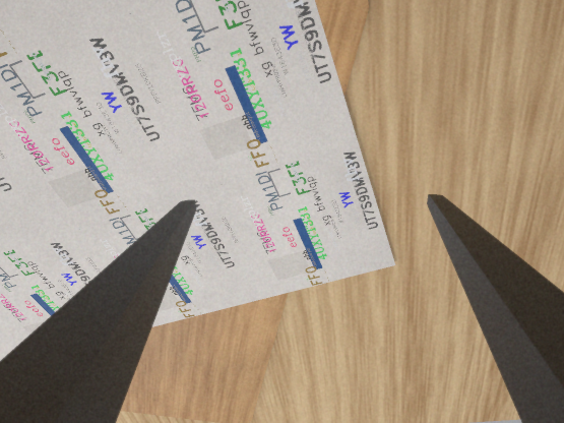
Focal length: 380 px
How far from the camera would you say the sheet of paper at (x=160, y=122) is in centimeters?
17.9 centimetres
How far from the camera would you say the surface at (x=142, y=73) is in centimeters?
16.7 centimetres
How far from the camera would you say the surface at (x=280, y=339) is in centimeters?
25.8 centimetres
